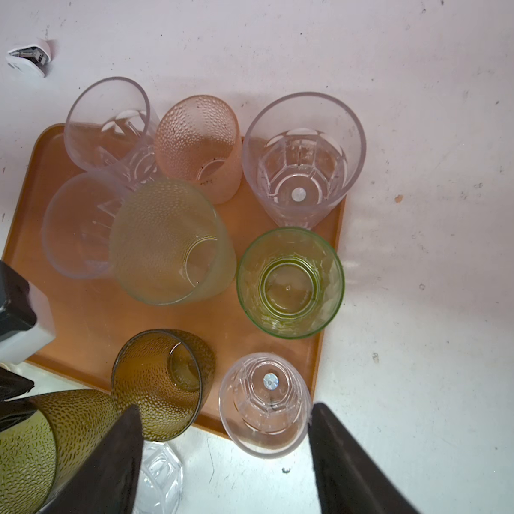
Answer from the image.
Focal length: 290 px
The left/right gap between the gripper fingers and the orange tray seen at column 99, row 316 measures 5.1 in left.
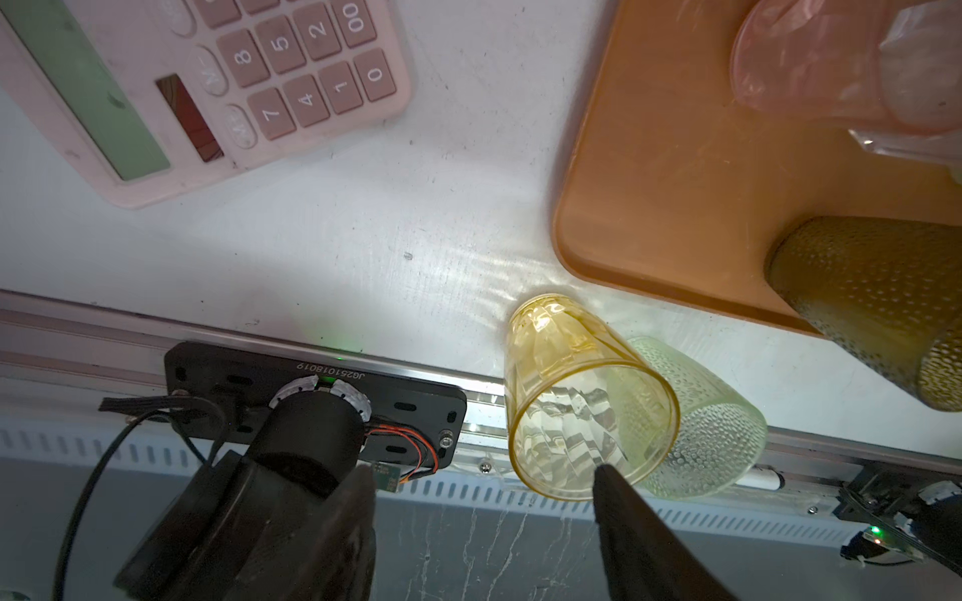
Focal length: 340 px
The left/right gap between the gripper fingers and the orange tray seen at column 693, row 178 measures 5.1 in right.
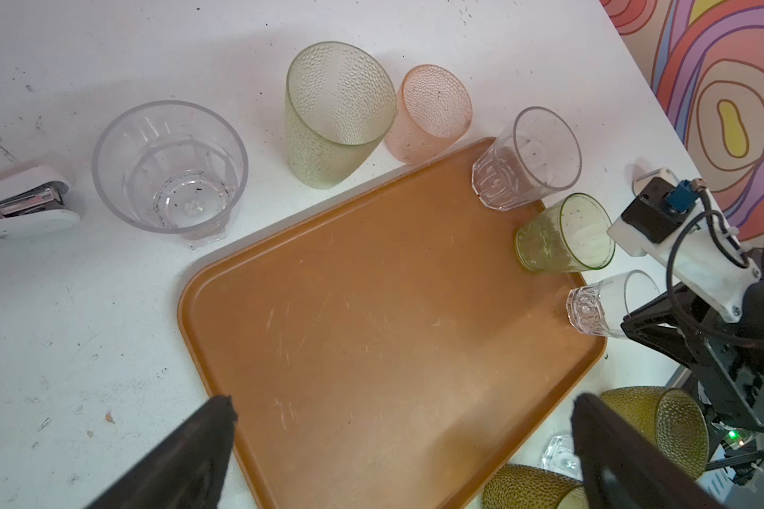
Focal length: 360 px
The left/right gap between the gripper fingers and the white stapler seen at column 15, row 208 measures 10.2 in left.
